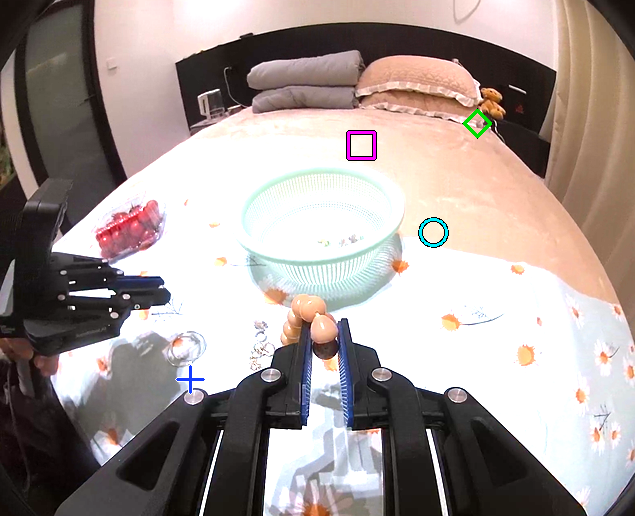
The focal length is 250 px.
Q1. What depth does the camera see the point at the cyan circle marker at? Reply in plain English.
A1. The distance from the camera to the point at the cyan circle marker comes out to 13.8 inches.

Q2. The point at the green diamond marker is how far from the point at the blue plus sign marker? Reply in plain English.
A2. Straight-line distance, the point at the blue plus sign marker to the point at the green diamond marker: 56.0 inches.

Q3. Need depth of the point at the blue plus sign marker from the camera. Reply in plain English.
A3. The picture puts the point at the blue plus sign marker at a depth of 8.4 inches.

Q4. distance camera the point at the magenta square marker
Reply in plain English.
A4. Along the camera's viewing axis, the point at the magenta square marker is 25.4 inches out.

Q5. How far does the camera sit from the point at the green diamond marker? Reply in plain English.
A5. The distance from the camera to the point at the green diamond marker comes out to 36.6 inches.

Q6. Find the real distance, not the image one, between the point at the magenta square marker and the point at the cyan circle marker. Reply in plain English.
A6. From the point at the magenta square marker to the point at the cyan circle marker it is 16.1 inches.

